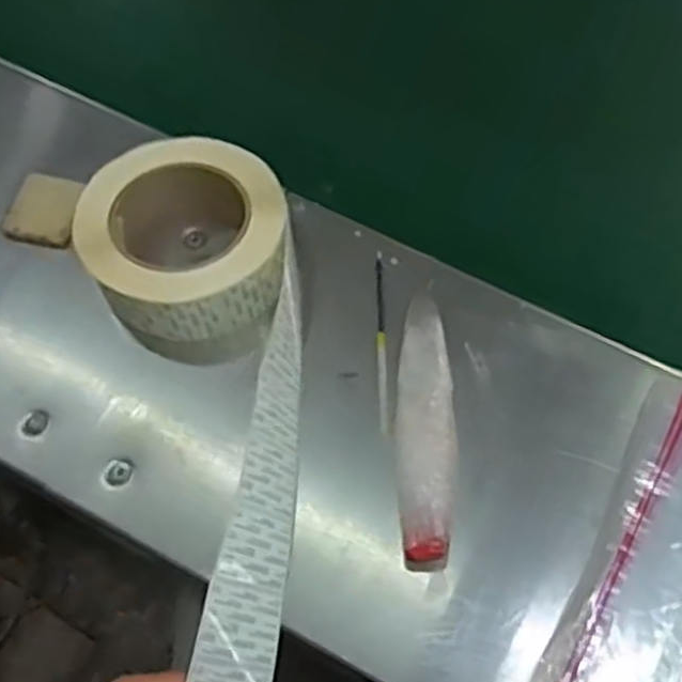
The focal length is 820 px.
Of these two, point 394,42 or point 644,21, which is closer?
point 644,21

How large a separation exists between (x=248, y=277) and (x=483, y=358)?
0.470ft

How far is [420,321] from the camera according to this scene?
0.495 m

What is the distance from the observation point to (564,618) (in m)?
0.389

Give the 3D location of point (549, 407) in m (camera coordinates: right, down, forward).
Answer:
(0.120, 0.038, 0.458)

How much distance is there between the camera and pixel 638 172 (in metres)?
0.842

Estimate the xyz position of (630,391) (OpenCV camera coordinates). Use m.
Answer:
(0.167, 0.029, 0.459)

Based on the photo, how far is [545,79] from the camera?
866 mm

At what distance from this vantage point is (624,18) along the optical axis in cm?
81.9

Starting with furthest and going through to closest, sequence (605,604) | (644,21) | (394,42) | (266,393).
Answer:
1. (394,42)
2. (644,21)
3. (266,393)
4. (605,604)

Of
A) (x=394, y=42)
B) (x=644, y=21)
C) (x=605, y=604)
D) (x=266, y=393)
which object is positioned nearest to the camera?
(x=605, y=604)

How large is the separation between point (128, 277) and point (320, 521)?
0.173 metres

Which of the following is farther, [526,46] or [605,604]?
[526,46]

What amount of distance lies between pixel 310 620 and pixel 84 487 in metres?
0.146

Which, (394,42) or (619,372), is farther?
(394,42)

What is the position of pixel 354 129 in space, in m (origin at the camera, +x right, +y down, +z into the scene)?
(0.019, -0.233, 0.952)

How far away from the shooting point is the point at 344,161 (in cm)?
95.8

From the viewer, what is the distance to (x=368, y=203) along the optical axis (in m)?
0.959

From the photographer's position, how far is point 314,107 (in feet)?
3.143

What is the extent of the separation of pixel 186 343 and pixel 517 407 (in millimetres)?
200

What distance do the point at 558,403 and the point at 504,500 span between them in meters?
0.070

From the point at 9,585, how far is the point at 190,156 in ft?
2.645

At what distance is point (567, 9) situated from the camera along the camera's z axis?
2.753ft
